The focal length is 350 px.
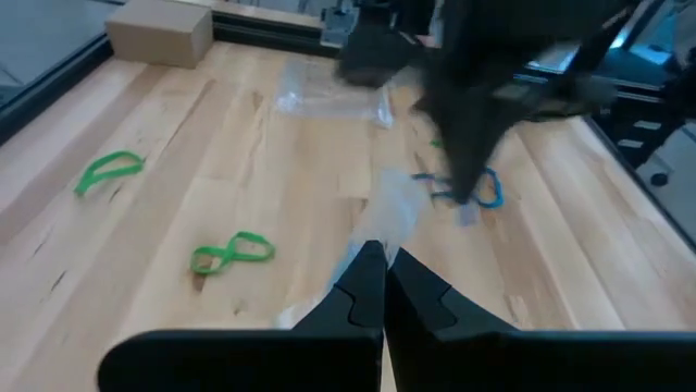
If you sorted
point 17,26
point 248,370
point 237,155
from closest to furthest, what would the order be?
point 248,370 < point 237,155 < point 17,26

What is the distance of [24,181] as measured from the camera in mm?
309

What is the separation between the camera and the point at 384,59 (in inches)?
8.22

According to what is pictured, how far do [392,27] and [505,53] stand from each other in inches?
15.95

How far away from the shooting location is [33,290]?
24.4 cm

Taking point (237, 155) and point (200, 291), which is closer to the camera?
point (200, 291)

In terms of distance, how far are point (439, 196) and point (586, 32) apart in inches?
8.71

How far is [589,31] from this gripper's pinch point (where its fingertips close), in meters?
0.171

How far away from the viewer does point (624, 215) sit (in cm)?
41.2

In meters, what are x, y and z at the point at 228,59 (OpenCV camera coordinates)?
(-0.183, -0.210, 0.526)

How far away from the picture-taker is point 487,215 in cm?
37.4

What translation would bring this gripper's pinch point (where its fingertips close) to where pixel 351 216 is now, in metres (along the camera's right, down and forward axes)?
(-0.009, -0.003, 0.233)

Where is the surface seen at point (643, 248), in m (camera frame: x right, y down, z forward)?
(0.316, 0.053, 0.376)

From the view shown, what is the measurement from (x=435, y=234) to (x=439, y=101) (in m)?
0.153

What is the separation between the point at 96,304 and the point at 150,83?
31.2 centimetres

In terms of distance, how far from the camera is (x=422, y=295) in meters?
0.070

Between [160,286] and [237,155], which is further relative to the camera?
[237,155]

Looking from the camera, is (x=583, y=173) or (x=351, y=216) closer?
(x=351, y=216)

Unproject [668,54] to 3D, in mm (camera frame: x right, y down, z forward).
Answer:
(1538, -698, 1691)

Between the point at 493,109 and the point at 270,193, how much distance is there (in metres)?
0.215

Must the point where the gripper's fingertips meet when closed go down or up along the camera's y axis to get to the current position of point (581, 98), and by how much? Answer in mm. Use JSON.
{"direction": "up", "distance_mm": 87}

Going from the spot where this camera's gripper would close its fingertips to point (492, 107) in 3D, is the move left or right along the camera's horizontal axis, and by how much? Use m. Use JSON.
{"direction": "right", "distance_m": 0.081}

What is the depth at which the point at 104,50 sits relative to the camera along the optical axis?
466mm

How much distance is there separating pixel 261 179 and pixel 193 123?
0.123 m

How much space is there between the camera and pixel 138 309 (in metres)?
0.246

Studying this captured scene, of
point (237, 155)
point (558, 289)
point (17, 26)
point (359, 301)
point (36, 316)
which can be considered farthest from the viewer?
point (17, 26)

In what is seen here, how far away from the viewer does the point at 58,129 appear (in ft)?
1.191
